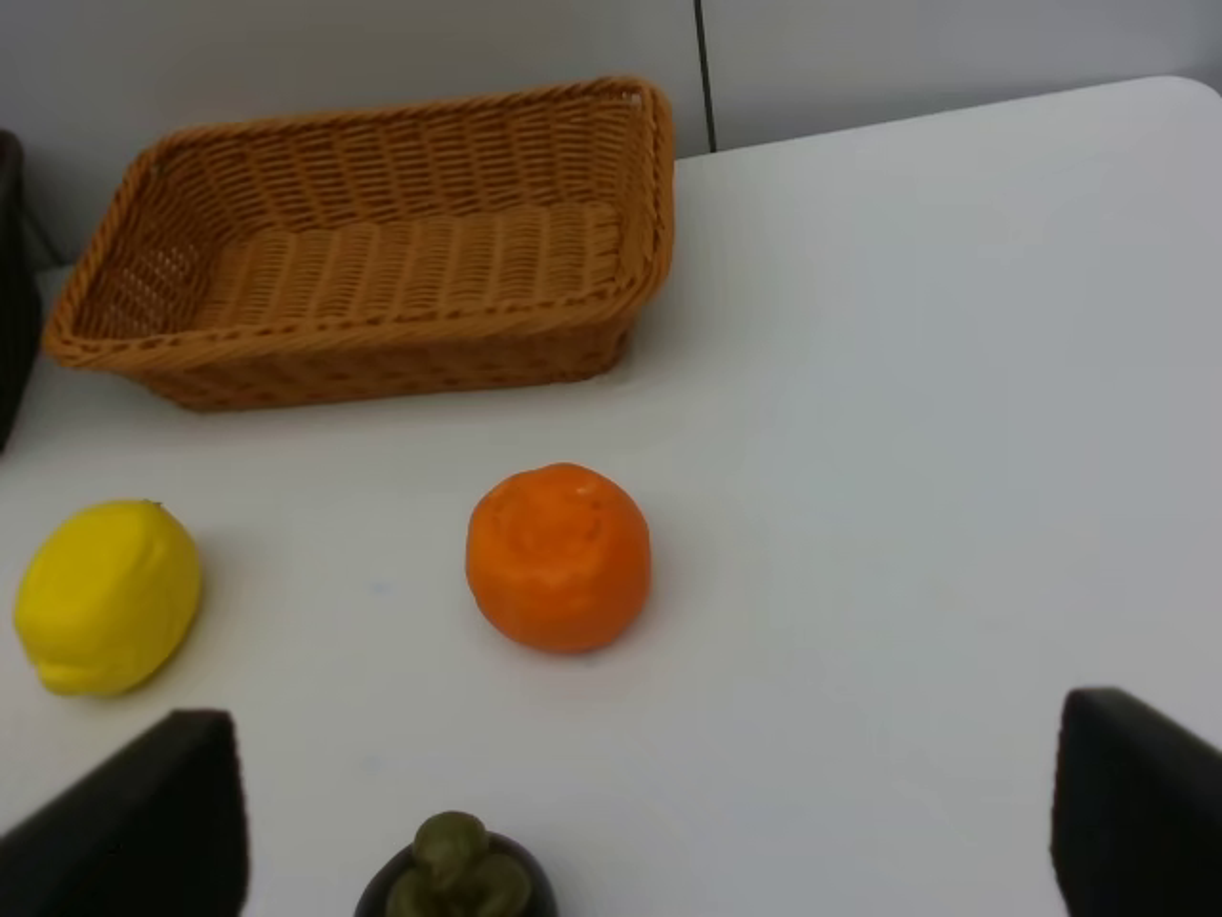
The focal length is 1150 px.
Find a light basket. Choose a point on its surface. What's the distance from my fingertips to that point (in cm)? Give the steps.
Where the fingertips would meet: pixel (651, 761), depth: about 12.0 cm
Light basket: pixel (363, 354), depth: about 51.2 cm
Ahead = object depth - fingertip depth = 51.2 - 12.0 = 39.2 cm
Right of the fingertips: about -11.3 cm
Down from the fingertips: about -8.0 cm
Straight-line distance = sqrt(ahead^2 + right^2 + down^2) = sqrt(39.2^2 + (-11.3)^2 + (-8.0)^2) = 41.6 cm
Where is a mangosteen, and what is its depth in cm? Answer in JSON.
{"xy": [459, 875], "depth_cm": 33.5}
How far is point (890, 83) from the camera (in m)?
0.665
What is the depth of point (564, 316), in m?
0.481
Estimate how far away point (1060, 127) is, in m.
0.614
